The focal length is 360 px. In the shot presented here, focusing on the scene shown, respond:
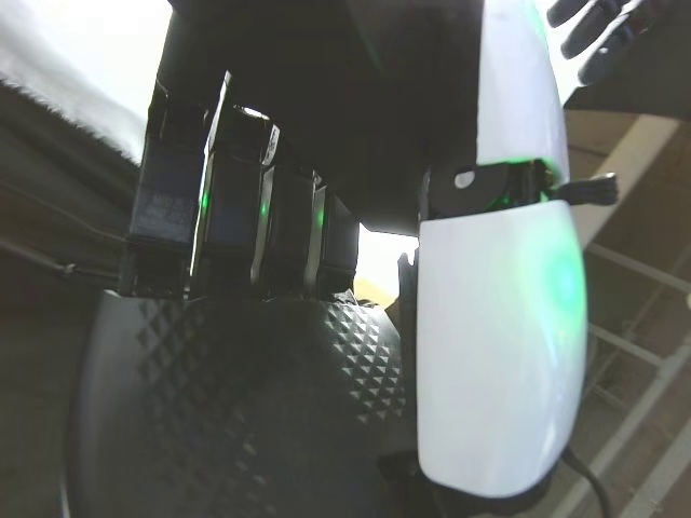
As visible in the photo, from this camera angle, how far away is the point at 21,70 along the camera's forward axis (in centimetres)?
29.8

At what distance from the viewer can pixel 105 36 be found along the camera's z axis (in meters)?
0.319

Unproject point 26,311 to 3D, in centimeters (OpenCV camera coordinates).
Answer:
(-45.3, 3.6, 47.8)

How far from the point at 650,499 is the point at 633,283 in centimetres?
125.5

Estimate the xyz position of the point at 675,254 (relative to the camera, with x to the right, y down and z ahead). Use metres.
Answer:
(2.042, -0.198, 2.238)

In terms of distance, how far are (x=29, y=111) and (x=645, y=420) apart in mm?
2740

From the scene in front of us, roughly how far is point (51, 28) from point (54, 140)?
43.7 cm

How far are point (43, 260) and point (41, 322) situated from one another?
0.088 meters

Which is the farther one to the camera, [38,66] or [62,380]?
[62,380]

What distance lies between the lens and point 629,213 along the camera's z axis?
7.478 ft

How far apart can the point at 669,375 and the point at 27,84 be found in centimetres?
265.8

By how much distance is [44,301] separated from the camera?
0.498 m

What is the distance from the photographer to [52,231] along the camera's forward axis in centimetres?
55.0

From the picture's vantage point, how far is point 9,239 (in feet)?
1.585

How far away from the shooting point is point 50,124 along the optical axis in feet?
2.050

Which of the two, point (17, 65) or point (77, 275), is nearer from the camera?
point (17, 65)

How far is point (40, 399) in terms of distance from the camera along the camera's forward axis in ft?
1.504

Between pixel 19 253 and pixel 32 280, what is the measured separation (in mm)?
40

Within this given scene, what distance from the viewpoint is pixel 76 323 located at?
1.728ft

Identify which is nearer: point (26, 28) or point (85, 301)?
point (26, 28)

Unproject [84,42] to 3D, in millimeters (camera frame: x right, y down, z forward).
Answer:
(-246, -219, 312)
